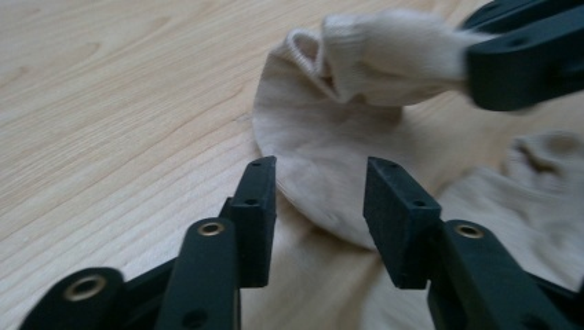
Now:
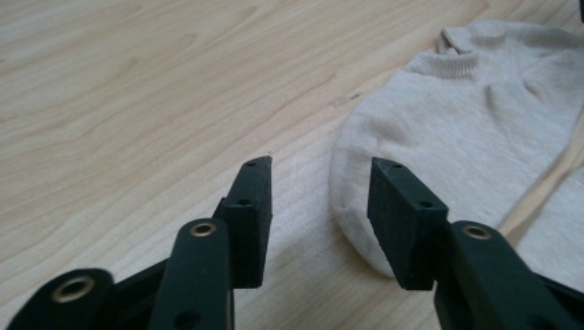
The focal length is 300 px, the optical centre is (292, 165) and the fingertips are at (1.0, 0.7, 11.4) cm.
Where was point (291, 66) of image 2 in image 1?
[198, 80]
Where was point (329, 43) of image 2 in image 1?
[240, 57]
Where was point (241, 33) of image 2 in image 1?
[150, 44]
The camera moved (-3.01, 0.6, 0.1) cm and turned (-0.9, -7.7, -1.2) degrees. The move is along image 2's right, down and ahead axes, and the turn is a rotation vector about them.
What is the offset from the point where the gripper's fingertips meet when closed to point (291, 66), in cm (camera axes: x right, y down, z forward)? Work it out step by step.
Same point in image 1: (198, 80)
Lens distortion: small
With the camera's turn undone = (198, 80) rotated by (0.9, 7.7, 1.2) degrees = (242, 76)
Parallax in x = 242 − 291 = -49 px
Pixels from centre = 242 − 292 = -50 px
Depth = (focal length × move right − pixels from centre × move ahead) ÷ parallax = (300 × (-3.01) − (-50) × 0.1) ÷ (-49) = (-903 − (-5)) ÷ (-49) = -898 ÷ (-49) = 18.3 cm
Right of the camera = (x − centre x) × depth ÷ focal length = (291 − 292) × 18.3 ÷ 300 = -0.1 cm
Down from the camera = (y − centre y) × depth ÷ focal length = (66 − 165) × 18.3 ÷ 300 = -6.0 cm
From the fingertips = (right, down, depth) − fingertips = (-0.1, -6.0, 18.3) − (1.0, 0.7, 11.4) = (-1.1, -6.7, 6.9) cm
Between the fingers? no
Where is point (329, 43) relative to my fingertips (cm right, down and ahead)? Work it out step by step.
Same point in image 1: (240, 57)
Lens distortion: small
With the camera's turn undone = (240, 57) rotated by (0.9, 7.7, 1.2) degrees = (283, 53)
Parallax in x = 283 − 329 = -46 px
Pixels from centre = 283 − 292 = -9 px
Depth = (focal length × move right − pixels from centre × move ahead) ÷ parallax = (300 × (-3.01) − (-9) × 0.1) ÷ (-46) = (-903 − (-0.9)) ÷ (-46) = -902.1 ÷ (-46) = 19.6 cm
Right of the camera = (x − centre x) × depth ÷ focal length = (329 − 292) × 19.6 ÷ 300 = 2.4 cm
Down from the camera = (y − centre y) × depth ÷ focal length = (43 − 165) × 19.6 ÷ 300 = -8.0 cm
From the fingertips = (right, down, depth) − fingertips = (2.4, -8.0, 19.6) − (1.0, 0.7, 11.4) = (1.4, -8.7, 8.2) cm
Between the fingers? no
